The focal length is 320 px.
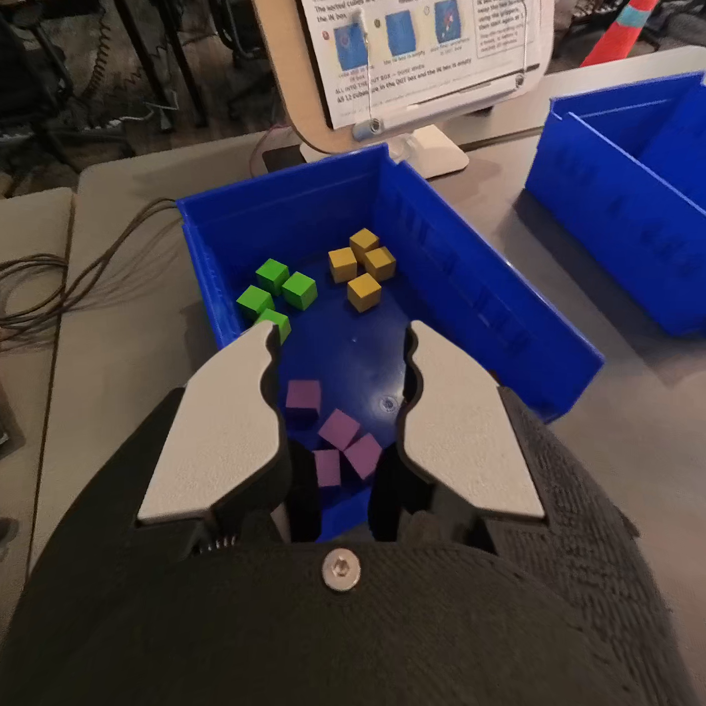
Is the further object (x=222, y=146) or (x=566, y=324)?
(x=222, y=146)

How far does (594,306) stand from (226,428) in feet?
1.31

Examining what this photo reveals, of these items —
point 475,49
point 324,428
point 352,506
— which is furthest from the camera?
point 475,49

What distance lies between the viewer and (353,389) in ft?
0.98

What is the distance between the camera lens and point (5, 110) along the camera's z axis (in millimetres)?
1295

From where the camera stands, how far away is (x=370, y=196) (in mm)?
359

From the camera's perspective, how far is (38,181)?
5.458ft

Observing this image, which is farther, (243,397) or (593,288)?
(593,288)

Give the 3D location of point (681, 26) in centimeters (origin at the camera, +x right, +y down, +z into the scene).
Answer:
(260.6, -259.9, 260.6)

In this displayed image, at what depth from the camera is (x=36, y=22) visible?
1227mm

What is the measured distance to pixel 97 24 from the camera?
287.3cm

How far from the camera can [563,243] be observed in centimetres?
39.6

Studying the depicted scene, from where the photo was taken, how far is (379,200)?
0.36 metres

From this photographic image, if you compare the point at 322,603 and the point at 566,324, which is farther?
the point at 566,324

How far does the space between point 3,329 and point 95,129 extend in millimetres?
2227

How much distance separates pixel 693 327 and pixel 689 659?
0.833ft

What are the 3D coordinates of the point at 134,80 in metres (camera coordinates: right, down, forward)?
(-1.602, -1.992, 2.277)

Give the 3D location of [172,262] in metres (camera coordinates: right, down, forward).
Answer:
(-0.220, -0.109, 0.382)

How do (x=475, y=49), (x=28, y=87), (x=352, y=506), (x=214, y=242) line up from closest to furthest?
(x=352, y=506) < (x=214, y=242) < (x=475, y=49) < (x=28, y=87)

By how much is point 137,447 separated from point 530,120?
713mm

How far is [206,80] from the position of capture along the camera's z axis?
2.27m

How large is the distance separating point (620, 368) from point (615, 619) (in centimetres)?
33.9

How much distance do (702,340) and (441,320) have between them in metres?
0.25
